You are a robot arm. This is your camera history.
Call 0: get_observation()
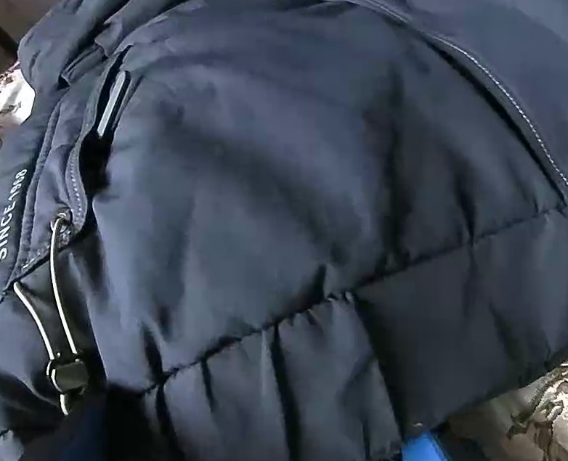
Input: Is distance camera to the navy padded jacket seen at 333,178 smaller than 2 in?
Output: No.
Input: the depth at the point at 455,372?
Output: 4 in.
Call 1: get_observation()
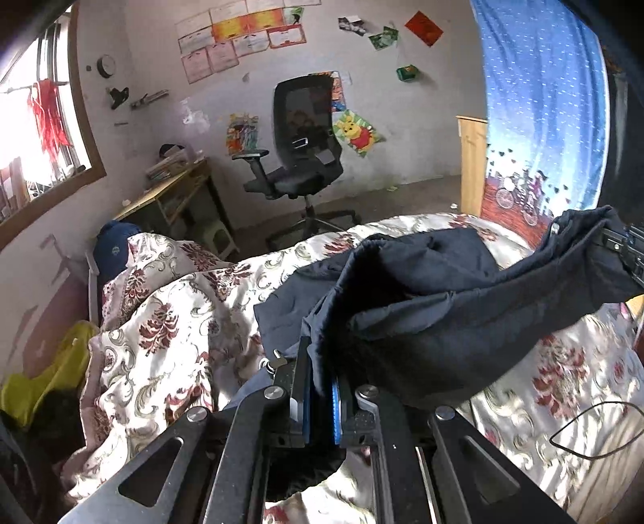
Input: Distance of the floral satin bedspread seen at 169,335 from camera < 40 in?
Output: Yes.
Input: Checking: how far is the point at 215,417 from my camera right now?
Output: 3 in.
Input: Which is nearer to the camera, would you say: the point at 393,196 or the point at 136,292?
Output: The point at 136,292.
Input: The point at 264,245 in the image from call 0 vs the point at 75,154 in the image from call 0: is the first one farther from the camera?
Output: No.
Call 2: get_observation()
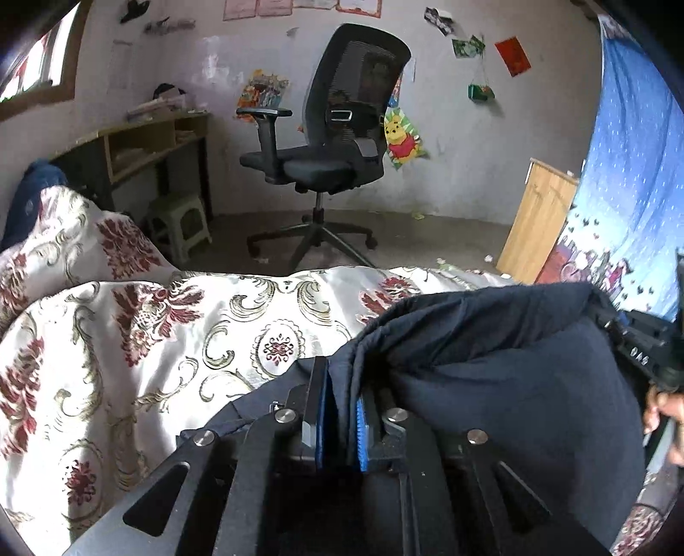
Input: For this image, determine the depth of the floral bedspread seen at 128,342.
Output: 10 in.
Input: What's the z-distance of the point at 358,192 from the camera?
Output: 68 in.
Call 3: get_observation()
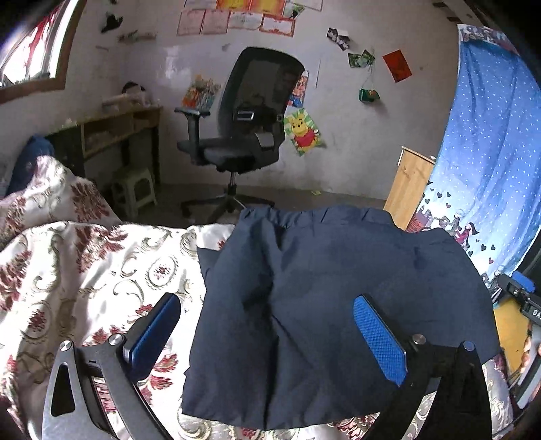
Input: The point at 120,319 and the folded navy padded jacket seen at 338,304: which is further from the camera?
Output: The point at 120,319.
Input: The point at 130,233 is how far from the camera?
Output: 16 in.
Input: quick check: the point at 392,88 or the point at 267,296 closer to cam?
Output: The point at 267,296.
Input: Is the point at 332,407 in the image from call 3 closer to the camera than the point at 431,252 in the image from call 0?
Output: No.
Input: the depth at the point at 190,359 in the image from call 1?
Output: 15 in.
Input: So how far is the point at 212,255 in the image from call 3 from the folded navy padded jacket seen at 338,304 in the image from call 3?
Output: 8 in.
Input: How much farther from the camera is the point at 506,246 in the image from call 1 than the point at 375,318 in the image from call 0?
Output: 15 in.
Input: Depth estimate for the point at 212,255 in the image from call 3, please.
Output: 13 in.
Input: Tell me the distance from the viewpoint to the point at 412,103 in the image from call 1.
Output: 66 in.
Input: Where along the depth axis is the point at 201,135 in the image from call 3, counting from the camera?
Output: 60 in.
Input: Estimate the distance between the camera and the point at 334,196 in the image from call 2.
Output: 68 in.
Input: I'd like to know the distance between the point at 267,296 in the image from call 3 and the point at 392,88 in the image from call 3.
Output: 94 in.
